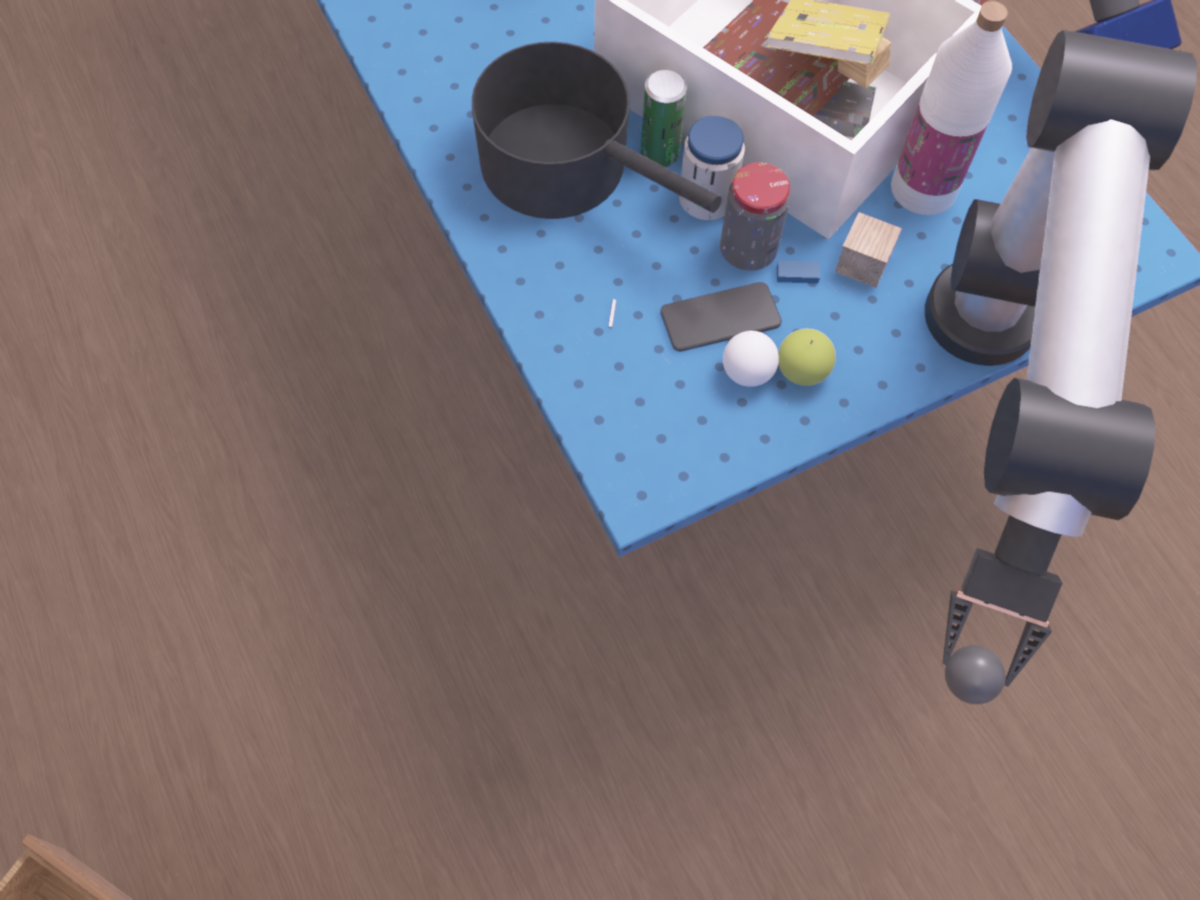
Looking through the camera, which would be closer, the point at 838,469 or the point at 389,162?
the point at 838,469

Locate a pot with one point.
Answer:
[559,125]

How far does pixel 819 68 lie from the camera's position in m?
1.611

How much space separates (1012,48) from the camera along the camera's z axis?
1768mm

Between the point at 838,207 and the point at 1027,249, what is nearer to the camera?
the point at 1027,249

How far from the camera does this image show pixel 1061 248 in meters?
1.136

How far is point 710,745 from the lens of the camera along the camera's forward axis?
77.08 inches

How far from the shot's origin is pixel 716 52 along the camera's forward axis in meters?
1.667

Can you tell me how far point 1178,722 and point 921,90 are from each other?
3.675ft

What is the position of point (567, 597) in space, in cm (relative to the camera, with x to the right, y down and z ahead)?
(-5.4, 24.5, 206.3)

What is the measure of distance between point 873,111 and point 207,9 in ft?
5.217

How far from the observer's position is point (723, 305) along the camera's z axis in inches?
61.41

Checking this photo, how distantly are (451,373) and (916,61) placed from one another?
0.976 metres

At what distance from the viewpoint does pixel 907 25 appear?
1658mm

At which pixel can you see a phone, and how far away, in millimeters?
[720,316], 1553 millimeters

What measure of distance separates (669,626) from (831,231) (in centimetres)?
74.5

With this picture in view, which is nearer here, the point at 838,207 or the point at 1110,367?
the point at 1110,367

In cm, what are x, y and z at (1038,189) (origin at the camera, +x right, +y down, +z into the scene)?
(44.8, -26.6, 126.8)

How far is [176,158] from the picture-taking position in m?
2.455
